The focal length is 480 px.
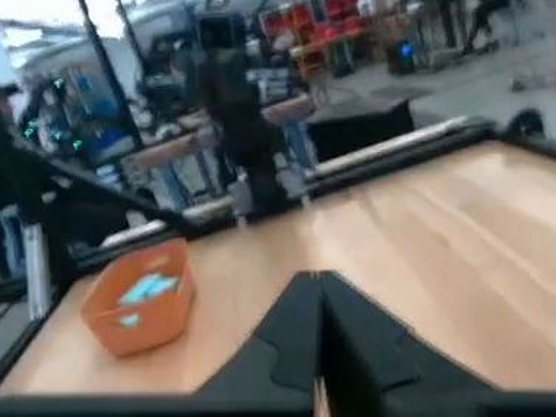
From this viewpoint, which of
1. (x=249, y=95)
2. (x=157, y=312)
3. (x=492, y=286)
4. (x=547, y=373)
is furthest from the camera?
(x=249, y=95)

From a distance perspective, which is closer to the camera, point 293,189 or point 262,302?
point 262,302

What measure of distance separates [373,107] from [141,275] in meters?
2.270

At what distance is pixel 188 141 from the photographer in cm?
193.0

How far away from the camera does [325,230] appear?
0.626 meters

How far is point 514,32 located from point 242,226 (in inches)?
231.17

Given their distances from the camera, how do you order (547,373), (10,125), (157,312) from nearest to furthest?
(547,373), (157,312), (10,125)

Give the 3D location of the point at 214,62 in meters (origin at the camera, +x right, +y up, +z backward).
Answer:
(-0.073, 0.168, -0.542)

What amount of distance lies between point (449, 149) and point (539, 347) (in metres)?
0.476

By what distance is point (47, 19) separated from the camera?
4464 millimetres

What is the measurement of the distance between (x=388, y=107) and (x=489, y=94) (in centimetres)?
218.3

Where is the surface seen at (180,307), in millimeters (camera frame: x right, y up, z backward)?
(-103, -105, -497)

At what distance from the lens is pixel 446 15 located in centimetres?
546.9

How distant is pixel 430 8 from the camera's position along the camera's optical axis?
544.5 cm

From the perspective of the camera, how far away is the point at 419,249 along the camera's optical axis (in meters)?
0.501

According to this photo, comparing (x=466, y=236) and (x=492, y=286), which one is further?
(x=466, y=236)

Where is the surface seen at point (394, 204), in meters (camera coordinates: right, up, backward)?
(0.155, 0.006, -0.636)

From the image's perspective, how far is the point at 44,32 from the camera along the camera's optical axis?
4.410 m

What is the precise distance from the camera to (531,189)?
1.791 ft

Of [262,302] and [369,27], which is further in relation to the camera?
[369,27]

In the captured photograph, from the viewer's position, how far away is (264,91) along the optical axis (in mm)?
602

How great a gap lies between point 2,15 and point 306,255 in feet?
15.974

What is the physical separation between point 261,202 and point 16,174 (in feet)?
1.227
